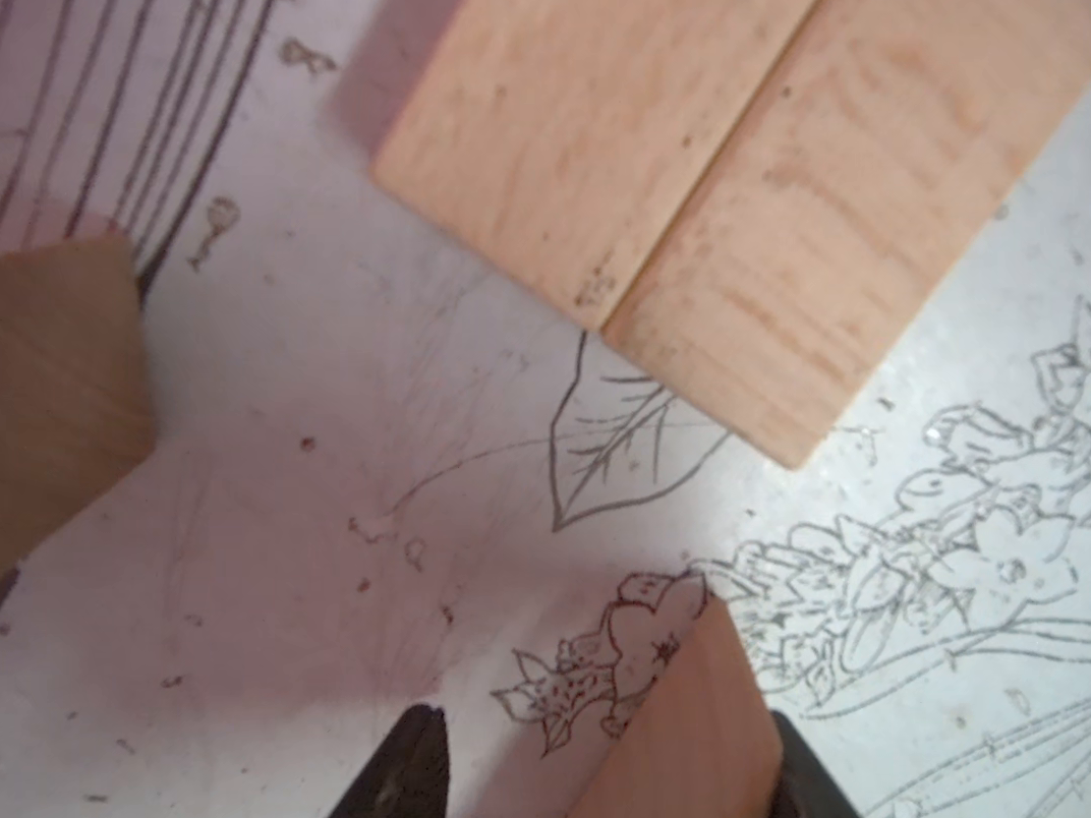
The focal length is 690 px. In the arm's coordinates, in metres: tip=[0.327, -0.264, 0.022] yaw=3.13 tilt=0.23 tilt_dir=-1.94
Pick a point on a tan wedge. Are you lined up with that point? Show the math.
Tan wedge: at (659, 809)
Going straight down, the gripper lands at: (595, 688)
Error right in the image ≈ 0.007 m
Error up in the image ≈ -0.004 m
Image right, in the arm's axes = (cos(yaw), sin(yaw)) = (cos(3.13), sin(3.13)) = (-1.000, 0.012)
Image up, in the arm's axes = (-sin(yaw), cos(yaw)) = (-0.012, -1.000)
Move = error right × image right + error up × image up = 0.007 × (-1.000, 0.012) + (-0.004) × (-0.012, -1.000) = (-0.007, 0.004) m
Target = tip + move = (0.327, -0.264) + (-0.007, 0.004) = (0.320, -0.260) m
Length of the move = √((-0.007)² + 0.004²) = 0.008 m
Lined up (within 0.02 m)? 0.008 < 0.02, so yes
